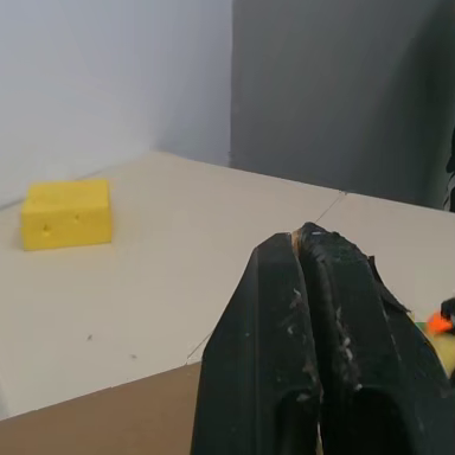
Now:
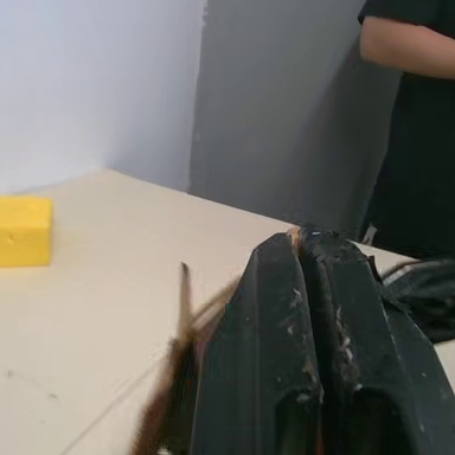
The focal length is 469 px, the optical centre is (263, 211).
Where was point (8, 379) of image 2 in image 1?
[90, 342]
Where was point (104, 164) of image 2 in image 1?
[151, 146]
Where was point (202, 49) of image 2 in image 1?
[234, 24]
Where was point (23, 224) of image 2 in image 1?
[86, 205]
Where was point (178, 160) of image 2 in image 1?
[219, 137]
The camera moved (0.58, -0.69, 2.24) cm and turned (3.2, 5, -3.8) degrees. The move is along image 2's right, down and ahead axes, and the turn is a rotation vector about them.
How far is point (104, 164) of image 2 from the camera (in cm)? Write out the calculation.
Match in image 1: (151, 146)
Lens distortion: small
Without the rotation = (151, 146) rotated by (-3.2, -5, 3.8) degrees = (111, 162)
Disparity in x = 111 − 104 = 7 px, too small to triangulate
Depth ≈ 84.5 cm
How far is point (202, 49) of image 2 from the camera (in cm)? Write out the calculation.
Match in image 1: (234, 24)
Lens distortion: small
Without the rotation = (234, 24) rotated by (-3.2, -5, 3.8) degrees = (205, 50)
Disparity in x = 205 − 202 = 3 px, too small to triangulate
Depth ≈ 100.5 cm
